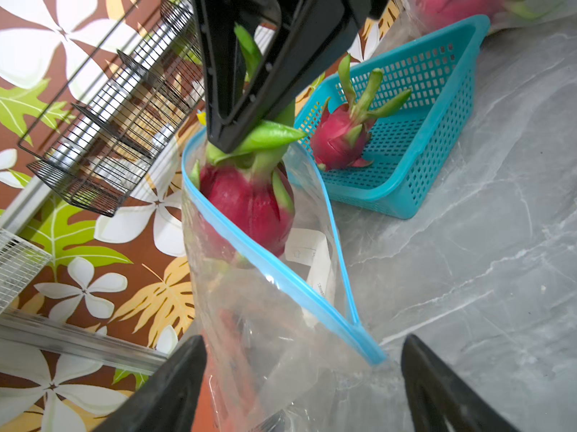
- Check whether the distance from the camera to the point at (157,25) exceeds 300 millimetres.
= Yes
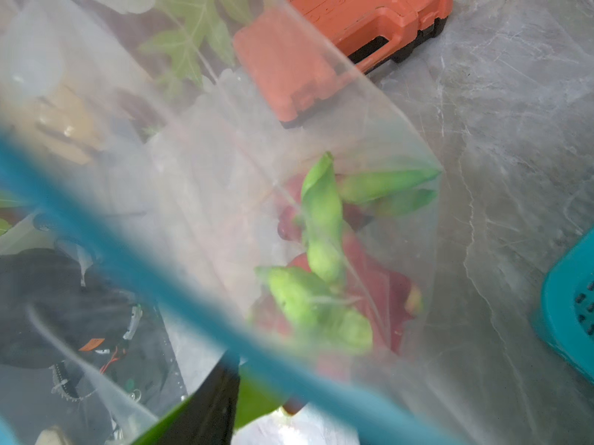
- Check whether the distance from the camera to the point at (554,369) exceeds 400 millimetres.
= No
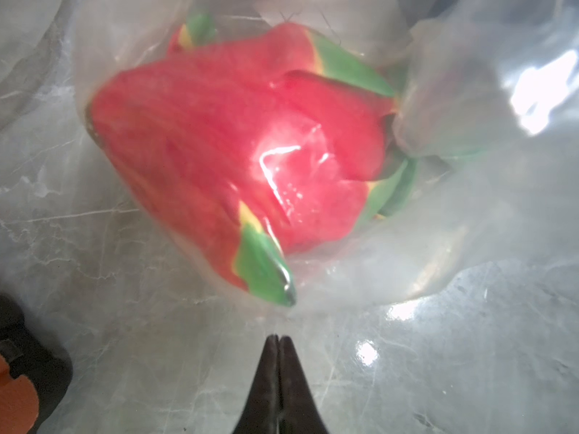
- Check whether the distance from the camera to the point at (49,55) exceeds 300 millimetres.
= No
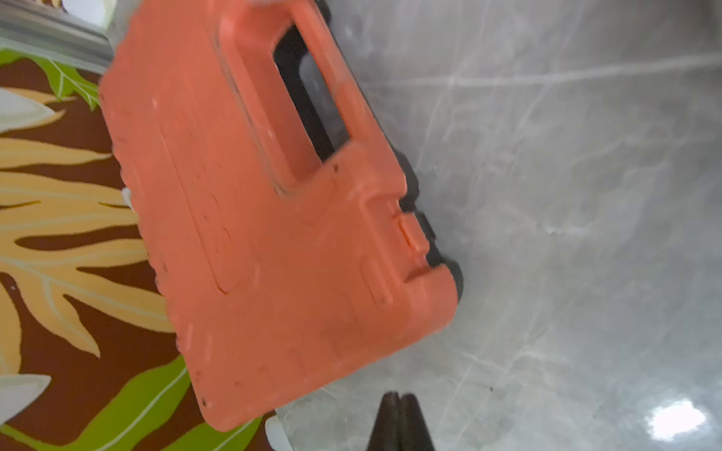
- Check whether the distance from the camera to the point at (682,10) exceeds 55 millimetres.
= Yes
